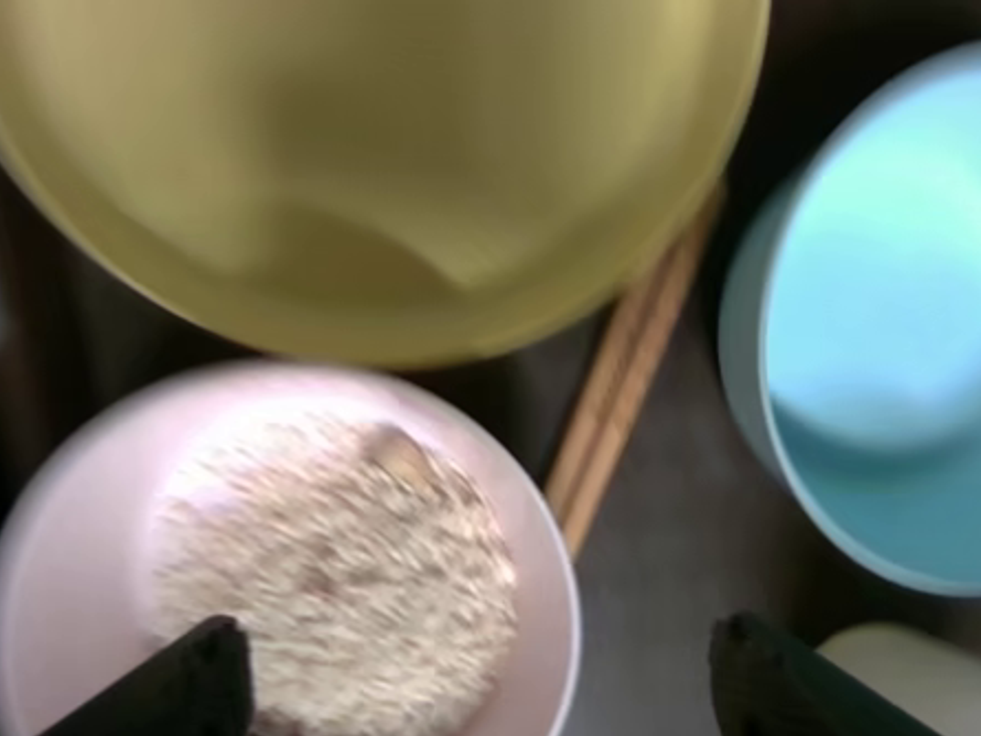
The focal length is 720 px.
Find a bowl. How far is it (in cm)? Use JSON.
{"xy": [946, 311], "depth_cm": 20.4}
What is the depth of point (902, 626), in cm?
21.5
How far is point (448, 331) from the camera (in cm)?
17.7
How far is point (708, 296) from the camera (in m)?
0.199
